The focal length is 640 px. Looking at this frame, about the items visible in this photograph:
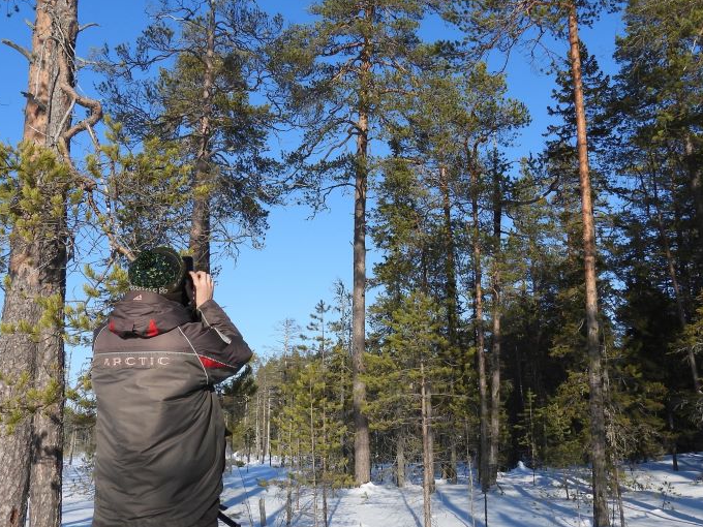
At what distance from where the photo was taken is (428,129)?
1950cm

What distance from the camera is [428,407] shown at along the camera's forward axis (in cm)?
1648

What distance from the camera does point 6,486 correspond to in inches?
239

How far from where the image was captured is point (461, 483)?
89.1ft

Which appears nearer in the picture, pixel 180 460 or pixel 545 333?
pixel 180 460

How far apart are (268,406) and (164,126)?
156 ft

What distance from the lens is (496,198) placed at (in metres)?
24.6

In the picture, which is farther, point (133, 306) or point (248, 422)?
point (248, 422)

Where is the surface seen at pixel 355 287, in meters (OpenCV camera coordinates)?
(0.11, 0.75, 19.94)

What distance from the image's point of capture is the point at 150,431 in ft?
8.12

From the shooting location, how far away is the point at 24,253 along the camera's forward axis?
446 cm

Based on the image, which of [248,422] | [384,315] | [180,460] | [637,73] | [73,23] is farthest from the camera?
[248,422]

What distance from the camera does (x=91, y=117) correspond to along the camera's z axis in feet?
15.1

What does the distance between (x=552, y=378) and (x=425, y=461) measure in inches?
885

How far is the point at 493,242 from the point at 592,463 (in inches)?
410

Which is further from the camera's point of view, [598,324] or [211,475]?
[598,324]

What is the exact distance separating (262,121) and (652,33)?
374 inches

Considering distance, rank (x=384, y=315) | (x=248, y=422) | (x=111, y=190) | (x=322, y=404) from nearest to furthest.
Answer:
(x=111, y=190) < (x=322, y=404) < (x=384, y=315) < (x=248, y=422)

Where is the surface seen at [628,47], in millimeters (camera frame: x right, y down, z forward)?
(4503, -3530, 10231)

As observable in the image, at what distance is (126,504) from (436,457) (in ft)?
79.4

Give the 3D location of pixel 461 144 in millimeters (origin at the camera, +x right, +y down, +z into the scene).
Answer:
(3953, -4298, 22683)

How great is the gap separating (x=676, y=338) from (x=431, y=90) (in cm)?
1458

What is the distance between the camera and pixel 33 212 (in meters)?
3.96
